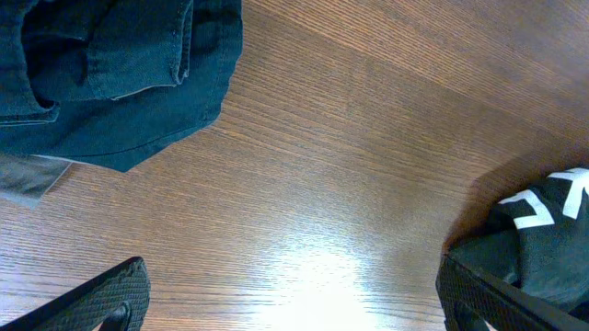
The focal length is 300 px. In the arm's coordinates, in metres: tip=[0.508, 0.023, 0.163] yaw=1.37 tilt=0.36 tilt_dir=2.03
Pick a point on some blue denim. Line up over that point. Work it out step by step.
Blue denim: at (111, 74)
Going straight down, the gripper lands at: (236, 159)
Error right in the image: about -0.060 m
Error up in the image: about 0.062 m
Image right, in the arm's axes = (cos(yaw), sin(yaw)) = (cos(1.37), sin(1.37)) = (0.199, 0.980)
Image up, in the arm's axes = (-sin(yaw), cos(yaw)) = (-0.980, 0.199)
Move = error right * image right + error up * image up = -0.060 * (0.199, 0.980) + 0.062 * (-0.980, 0.199) = (-0.073, -0.046) m
New position = tip + move = (0.508, 0.023) + (-0.073, -0.046) = (0.435, -0.023) m
Distance to move = sqrt((-0.073)^2 + (-0.046)^2) = 0.086 m
Lined up before moving (within 0.02 m)? 0.086 >= 0.02, so no
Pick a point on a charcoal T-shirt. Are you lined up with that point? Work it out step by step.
Charcoal T-shirt: at (551, 225)
Going straight down, the gripper lands at: (236, 159)
Error right in the image: about 0.328 m
Error up in the image: about -0.079 m
Image right, in the arm's axes = (cos(yaw), sin(yaw)) = (cos(1.37), sin(1.37)) = (0.199, 0.980)
Image up, in the arm's axes = (-sin(yaw), cos(yaw)) = (-0.980, 0.199)
Move = error right * image right + error up * image up = 0.328 * (0.199, 0.980) + (-0.079) * (-0.980, 0.199) = (0.143, 0.306) m
New position = tip + move = (0.508, 0.023) + (0.143, 0.306) = (0.651, 0.329) m
Distance to move = sqrt(0.143^2 + 0.306^2) = 0.338 m
Lined up (within 0.02 m)? 0.338 >= 0.02, so no
